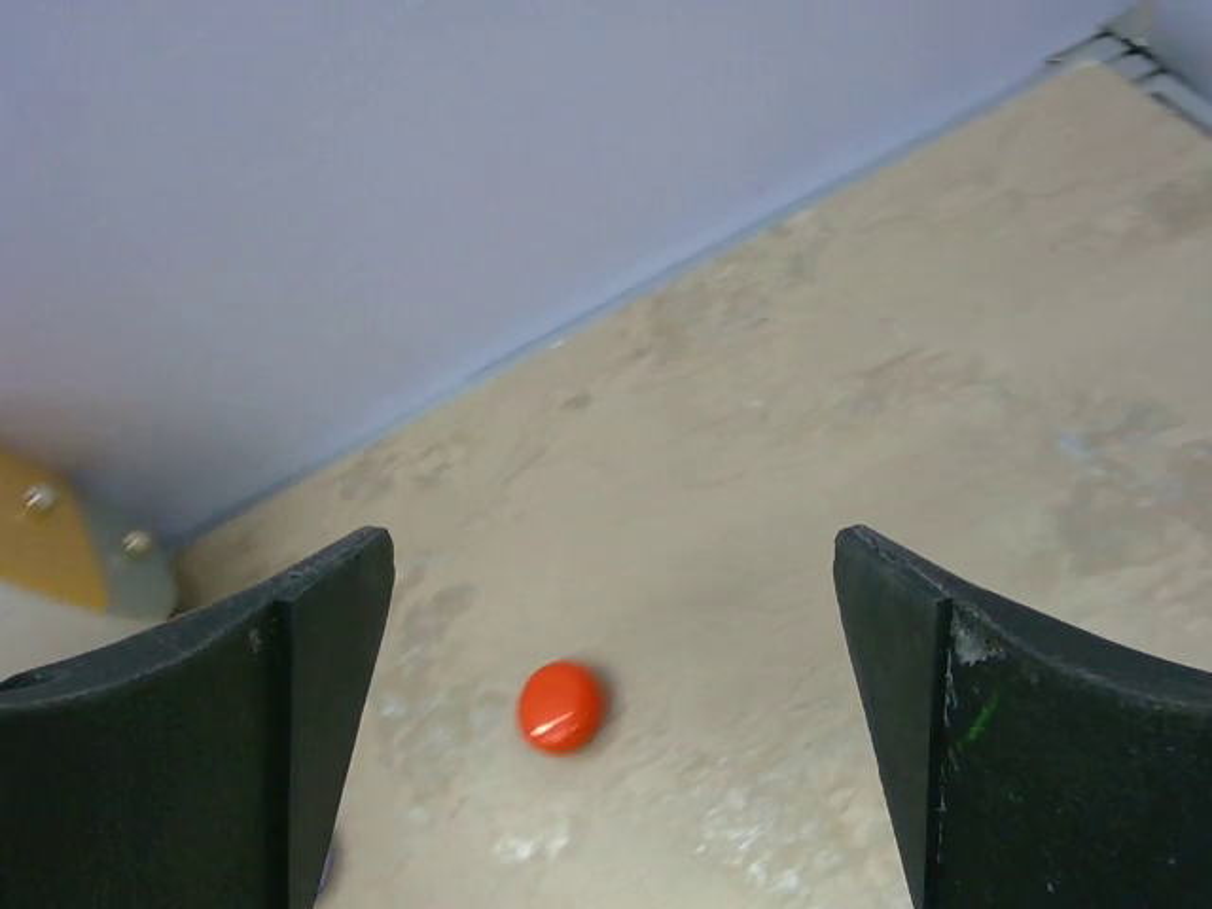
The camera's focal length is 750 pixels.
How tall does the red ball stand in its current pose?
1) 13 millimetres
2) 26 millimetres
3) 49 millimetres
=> 2
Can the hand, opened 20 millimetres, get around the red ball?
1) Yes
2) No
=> 2
